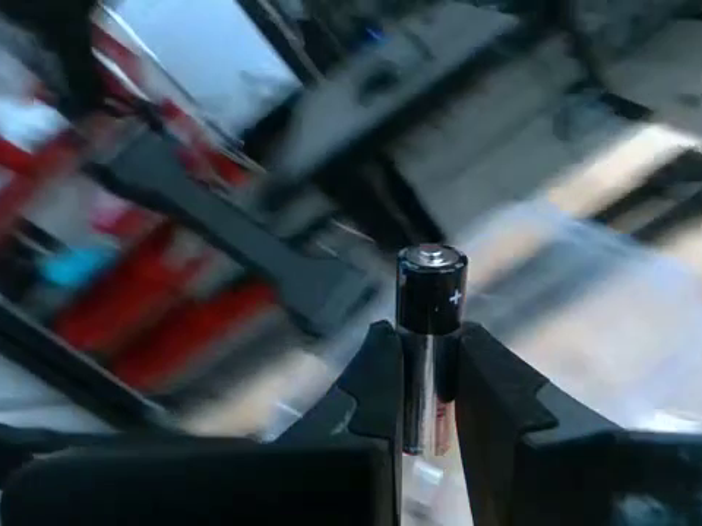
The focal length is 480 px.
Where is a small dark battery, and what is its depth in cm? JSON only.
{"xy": [429, 363], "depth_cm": 9.4}
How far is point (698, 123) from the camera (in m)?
1.78
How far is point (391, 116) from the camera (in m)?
0.80
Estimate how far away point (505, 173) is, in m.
2.25
